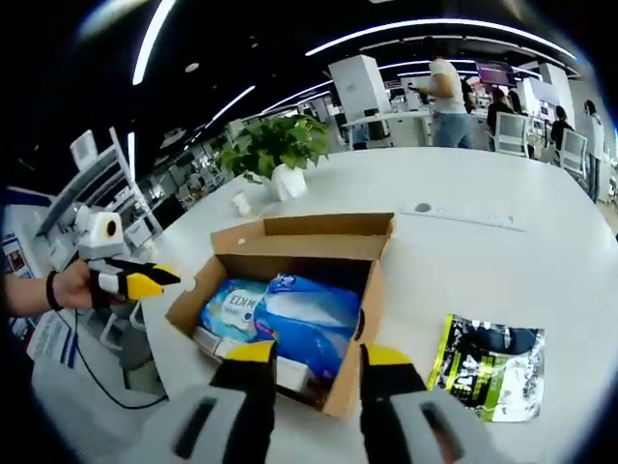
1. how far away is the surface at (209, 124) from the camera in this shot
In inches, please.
185.2
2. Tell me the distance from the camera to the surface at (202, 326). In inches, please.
11.5
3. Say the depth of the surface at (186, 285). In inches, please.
18.4
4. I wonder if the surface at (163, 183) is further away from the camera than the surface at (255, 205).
yes
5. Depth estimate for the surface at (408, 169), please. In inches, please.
23.6
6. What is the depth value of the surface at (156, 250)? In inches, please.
34.7
